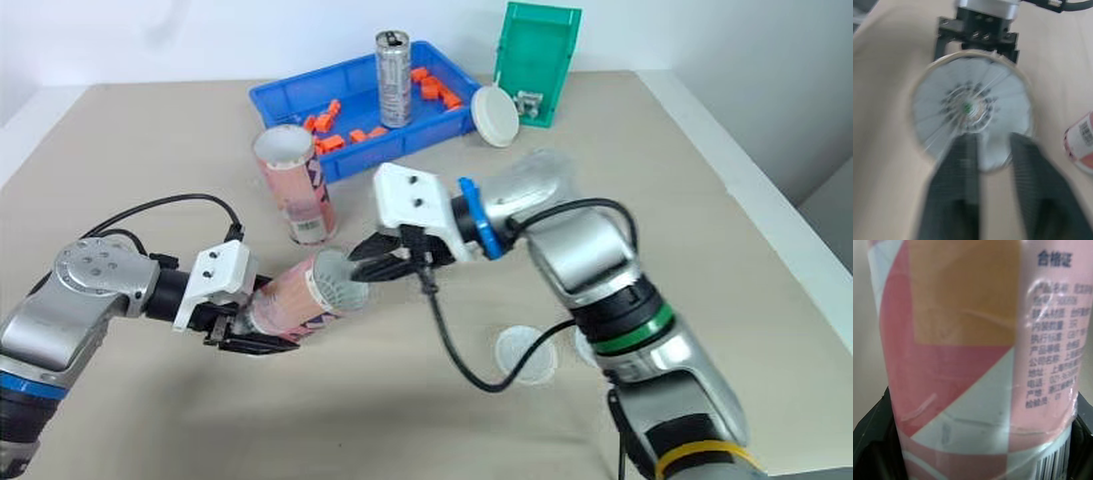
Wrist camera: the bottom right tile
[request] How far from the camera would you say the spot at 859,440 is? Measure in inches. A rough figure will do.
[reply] Approximately 2 inches.
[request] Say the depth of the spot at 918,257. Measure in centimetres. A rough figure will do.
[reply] Close to 5 centimetres.
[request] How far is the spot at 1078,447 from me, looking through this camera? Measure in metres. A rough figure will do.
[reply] It's about 0.06 metres away.
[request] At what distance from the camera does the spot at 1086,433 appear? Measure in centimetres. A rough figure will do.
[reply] Estimated at 6 centimetres.
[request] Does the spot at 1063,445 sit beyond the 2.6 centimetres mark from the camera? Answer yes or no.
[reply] Yes.
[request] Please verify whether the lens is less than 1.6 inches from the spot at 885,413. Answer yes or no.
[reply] No.
